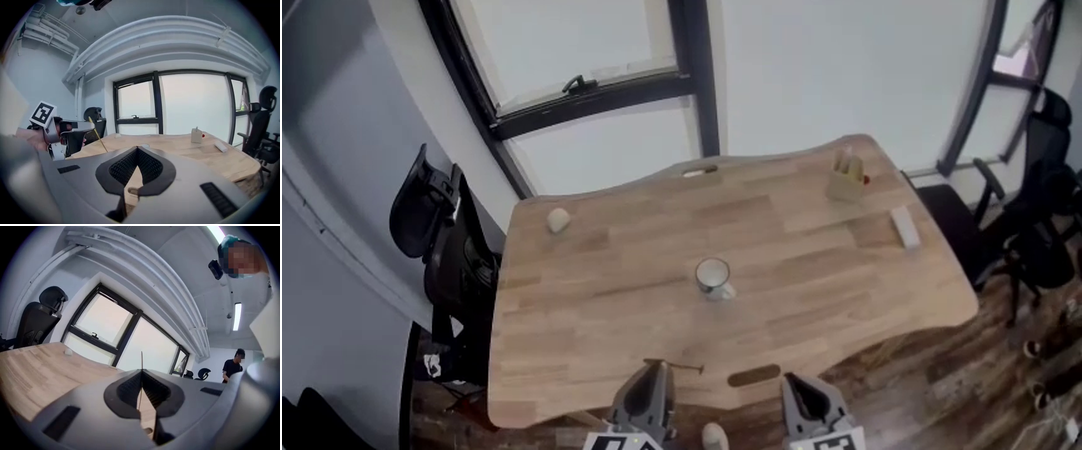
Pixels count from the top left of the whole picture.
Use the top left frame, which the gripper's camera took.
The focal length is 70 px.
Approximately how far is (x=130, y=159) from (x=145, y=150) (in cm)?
2.6

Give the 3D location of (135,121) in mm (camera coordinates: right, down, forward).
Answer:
(-78, 161, 1191)

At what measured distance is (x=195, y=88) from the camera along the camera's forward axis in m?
0.912

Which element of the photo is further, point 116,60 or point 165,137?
point 116,60

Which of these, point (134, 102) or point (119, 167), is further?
point (134, 102)

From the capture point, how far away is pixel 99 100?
3.606ft

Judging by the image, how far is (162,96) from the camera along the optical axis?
3.568 ft

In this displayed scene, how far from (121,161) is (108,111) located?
3.886 ft

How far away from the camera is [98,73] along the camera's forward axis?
1.136 meters

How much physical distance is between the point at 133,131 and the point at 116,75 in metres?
1.099

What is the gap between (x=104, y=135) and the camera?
3.394 ft

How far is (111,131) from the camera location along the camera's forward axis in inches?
44.69

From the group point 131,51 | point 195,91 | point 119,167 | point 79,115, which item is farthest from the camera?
point 79,115

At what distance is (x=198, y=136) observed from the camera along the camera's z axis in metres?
0.442

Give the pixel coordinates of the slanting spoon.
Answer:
[98, 139]

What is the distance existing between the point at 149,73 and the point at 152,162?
1.301 m

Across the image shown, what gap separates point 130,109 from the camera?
4.190 ft

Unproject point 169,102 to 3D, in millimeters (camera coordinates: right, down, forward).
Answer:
(509, -186, 1065)
